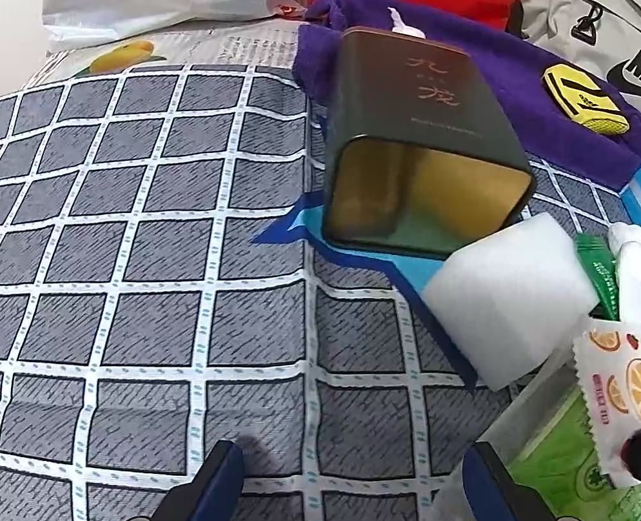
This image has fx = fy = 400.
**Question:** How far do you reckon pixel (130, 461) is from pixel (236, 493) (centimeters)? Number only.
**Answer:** 4.2

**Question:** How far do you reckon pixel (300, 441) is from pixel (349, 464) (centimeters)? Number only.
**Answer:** 1.9

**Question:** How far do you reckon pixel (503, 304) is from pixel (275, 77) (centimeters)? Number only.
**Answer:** 20.4

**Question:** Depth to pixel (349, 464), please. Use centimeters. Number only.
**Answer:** 11.7

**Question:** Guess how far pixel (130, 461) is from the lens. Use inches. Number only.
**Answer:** 4.3

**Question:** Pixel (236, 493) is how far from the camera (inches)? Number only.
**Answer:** 3.8

